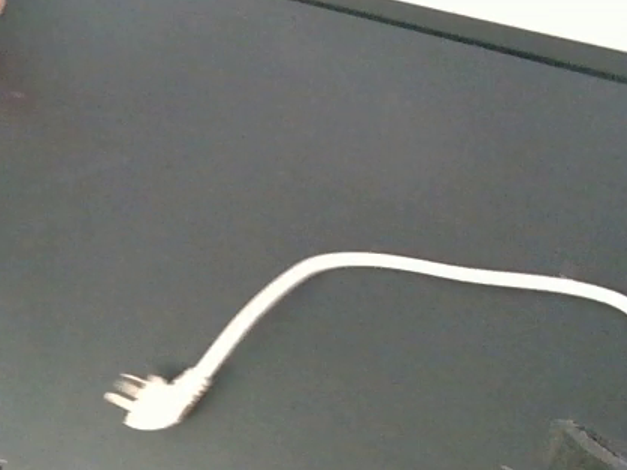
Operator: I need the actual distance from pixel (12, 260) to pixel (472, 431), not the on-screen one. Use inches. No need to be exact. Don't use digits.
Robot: fifteen inches
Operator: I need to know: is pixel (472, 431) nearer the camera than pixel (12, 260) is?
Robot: yes
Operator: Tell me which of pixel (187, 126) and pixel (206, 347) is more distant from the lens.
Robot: pixel (187, 126)
